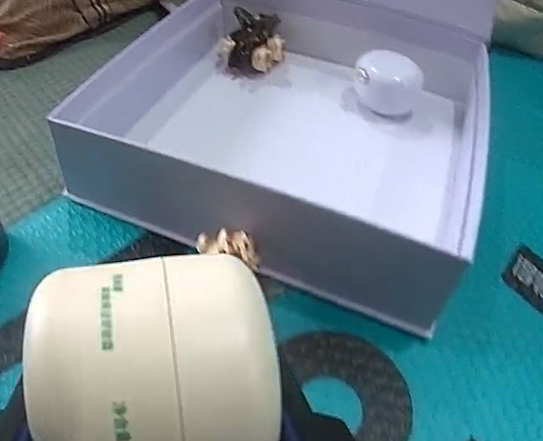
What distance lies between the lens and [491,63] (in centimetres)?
43.4

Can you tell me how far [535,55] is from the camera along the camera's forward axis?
454 millimetres

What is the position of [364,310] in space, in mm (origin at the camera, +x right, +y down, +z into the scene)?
(47, 44, 247)

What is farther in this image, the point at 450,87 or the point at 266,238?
the point at 450,87

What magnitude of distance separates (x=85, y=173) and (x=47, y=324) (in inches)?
7.51

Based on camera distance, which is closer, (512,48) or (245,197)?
(245,197)

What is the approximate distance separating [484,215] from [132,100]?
0.238 m

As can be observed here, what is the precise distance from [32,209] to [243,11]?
0.711ft

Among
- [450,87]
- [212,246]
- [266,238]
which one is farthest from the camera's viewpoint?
[450,87]

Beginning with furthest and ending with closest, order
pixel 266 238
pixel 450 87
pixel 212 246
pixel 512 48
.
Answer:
pixel 512 48
pixel 450 87
pixel 266 238
pixel 212 246

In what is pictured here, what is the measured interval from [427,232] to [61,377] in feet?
0.789

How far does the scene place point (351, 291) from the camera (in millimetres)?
242

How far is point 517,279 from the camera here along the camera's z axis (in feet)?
0.896

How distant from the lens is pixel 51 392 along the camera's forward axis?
0.271ft

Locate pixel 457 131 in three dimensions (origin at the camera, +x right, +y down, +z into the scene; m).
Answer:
(0.138, -0.064, 0.351)

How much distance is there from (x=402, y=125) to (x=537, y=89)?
179 mm

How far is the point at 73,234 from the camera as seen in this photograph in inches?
10.58

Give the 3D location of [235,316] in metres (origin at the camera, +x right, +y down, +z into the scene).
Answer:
(-0.007, 0.018, 0.094)

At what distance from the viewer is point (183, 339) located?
3.55 inches

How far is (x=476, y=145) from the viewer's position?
0.899ft

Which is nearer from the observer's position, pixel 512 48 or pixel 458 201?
pixel 458 201

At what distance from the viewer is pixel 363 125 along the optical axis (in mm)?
346

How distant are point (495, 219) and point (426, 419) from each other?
143 mm
